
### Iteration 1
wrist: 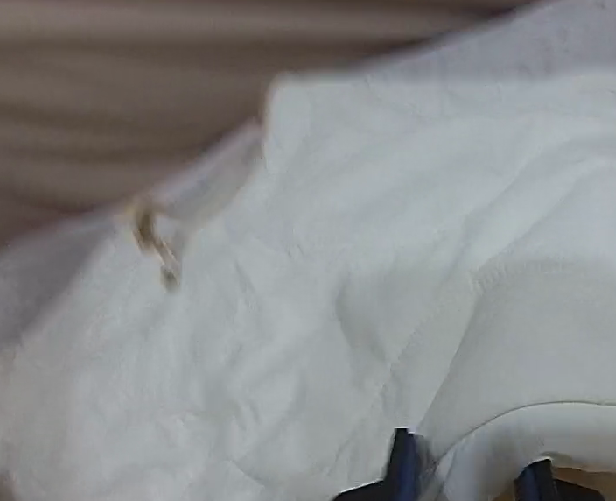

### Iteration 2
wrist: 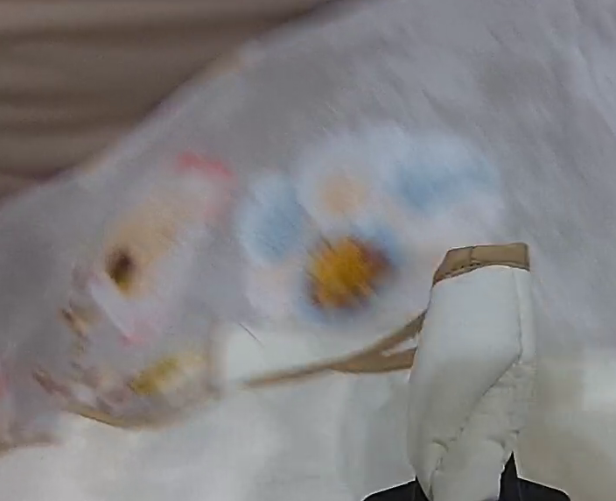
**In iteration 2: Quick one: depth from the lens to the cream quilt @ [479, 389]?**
104 mm

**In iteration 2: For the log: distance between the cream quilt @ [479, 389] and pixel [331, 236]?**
225 mm

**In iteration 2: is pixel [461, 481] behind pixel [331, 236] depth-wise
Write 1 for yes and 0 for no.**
0

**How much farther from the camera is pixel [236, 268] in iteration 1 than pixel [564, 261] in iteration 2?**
45 mm

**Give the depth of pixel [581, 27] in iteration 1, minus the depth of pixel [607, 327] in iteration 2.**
97 mm

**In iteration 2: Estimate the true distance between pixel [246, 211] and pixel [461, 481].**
298 mm

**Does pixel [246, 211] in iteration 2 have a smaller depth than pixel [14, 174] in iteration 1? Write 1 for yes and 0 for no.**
1

